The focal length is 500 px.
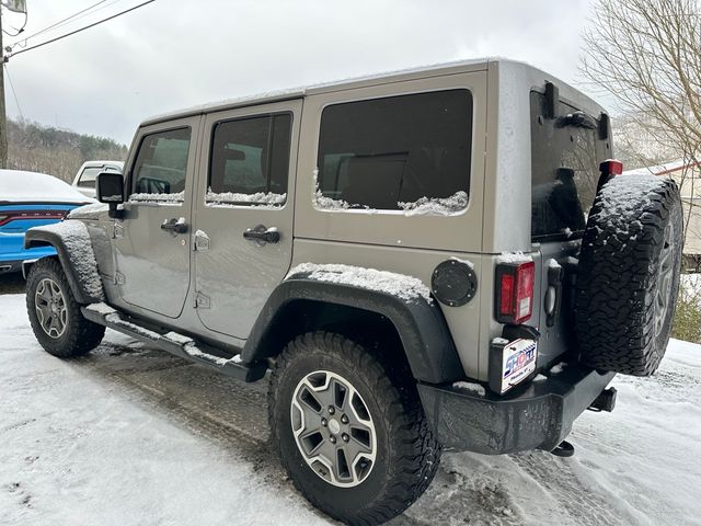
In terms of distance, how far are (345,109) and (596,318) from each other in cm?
140

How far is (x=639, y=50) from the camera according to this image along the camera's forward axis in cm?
796

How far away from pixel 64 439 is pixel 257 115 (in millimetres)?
2144

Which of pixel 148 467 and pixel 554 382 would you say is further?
pixel 148 467

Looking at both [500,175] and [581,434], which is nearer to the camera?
[500,175]

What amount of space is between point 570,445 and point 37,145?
5043cm

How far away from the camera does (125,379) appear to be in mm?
3803

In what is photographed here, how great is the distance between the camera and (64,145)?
43812 mm

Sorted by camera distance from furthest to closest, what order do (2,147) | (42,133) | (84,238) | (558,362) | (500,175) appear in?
1. (42,133)
2. (2,147)
3. (84,238)
4. (558,362)
5. (500,175)

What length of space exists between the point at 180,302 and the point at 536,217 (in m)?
2.25

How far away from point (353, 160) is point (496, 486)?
179 centimetres

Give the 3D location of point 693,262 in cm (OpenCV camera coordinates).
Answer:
(602, -1, 885)

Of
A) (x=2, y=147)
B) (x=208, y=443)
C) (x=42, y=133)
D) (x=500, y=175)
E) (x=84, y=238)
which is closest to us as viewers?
(x=500, y=175)

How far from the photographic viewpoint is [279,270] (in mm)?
2553

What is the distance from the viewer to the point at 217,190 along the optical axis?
117 inches

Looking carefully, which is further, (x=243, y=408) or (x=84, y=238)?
(x=84, y=238)

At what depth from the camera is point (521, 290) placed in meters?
1.87

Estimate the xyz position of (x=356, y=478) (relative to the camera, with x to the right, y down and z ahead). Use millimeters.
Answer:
(26, 932, 2186)

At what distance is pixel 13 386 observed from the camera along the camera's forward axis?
3613 mm

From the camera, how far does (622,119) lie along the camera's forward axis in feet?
27.1

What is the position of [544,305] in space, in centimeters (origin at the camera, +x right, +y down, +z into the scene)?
(80, 17, 208)

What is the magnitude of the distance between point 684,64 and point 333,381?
8.25m

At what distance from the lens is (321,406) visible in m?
2.29
